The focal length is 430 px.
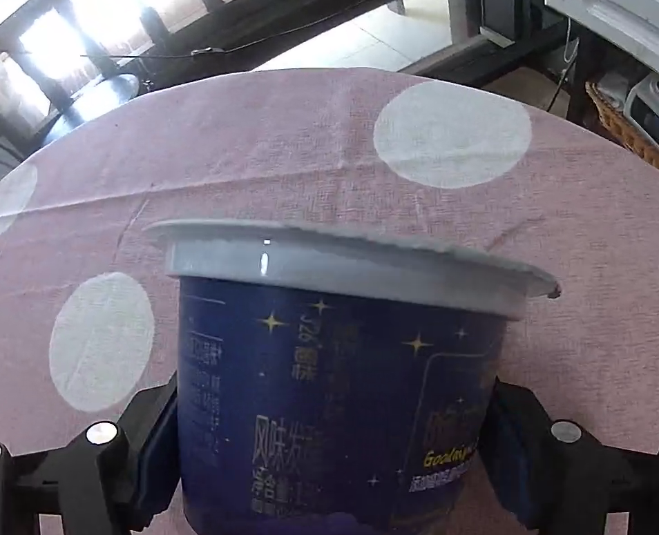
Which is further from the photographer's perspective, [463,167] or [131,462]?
[463,167]

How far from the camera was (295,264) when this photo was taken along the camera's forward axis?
0.06m

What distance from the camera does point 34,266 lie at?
21.4cm

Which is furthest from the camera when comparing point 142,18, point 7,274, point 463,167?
point 142,18

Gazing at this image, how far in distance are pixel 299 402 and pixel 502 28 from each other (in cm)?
127.4

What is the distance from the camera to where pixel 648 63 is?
0.34m

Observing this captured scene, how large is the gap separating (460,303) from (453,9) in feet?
4.24

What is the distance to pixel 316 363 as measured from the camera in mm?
64

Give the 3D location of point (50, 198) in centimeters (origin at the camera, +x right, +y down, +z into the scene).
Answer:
(-19.1, -4.4, 24.2)

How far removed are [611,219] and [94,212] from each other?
0.26 metres

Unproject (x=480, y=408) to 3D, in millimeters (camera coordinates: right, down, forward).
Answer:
(30, 29, 79)

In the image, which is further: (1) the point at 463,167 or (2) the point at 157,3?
(2) the point at 157,3

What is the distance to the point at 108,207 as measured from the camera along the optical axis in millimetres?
216

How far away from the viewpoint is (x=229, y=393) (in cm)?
6.9

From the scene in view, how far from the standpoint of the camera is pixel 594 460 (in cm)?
6.3

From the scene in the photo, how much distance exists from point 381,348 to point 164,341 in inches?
5.04

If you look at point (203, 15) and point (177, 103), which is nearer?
point (177, 103)

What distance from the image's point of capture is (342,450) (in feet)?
0.21

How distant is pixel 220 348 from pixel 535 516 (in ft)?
0.21

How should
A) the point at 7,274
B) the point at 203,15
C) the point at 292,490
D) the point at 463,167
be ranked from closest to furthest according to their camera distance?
the point at 292,490 → the point at 463,167 → the point at 7,274 → the point at 203,15

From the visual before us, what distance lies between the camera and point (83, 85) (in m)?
0.77

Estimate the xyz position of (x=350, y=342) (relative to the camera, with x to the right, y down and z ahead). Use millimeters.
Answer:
(3, 11, 63)
